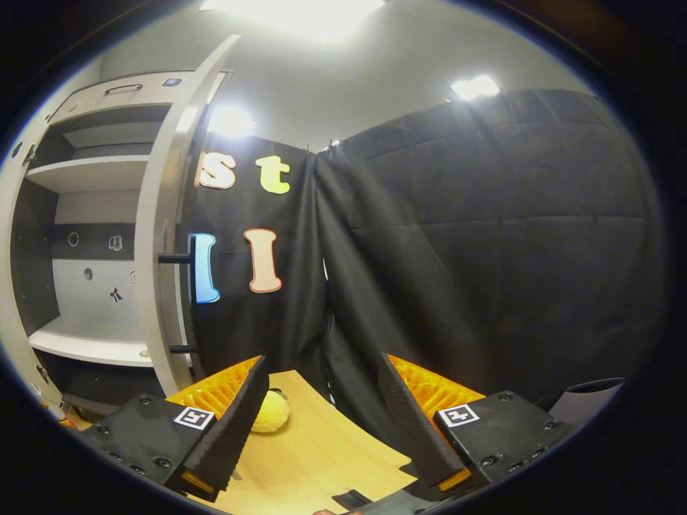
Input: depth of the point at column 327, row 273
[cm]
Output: 104.9 cm.
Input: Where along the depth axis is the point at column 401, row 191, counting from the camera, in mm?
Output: 839 mm.
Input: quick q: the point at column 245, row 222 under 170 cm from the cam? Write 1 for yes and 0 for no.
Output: 1
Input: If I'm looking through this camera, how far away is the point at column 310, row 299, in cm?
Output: 102.3 cm.
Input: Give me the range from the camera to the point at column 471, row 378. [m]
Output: 0.568 m.
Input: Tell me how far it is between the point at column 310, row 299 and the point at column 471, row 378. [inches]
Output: 30.5 in.
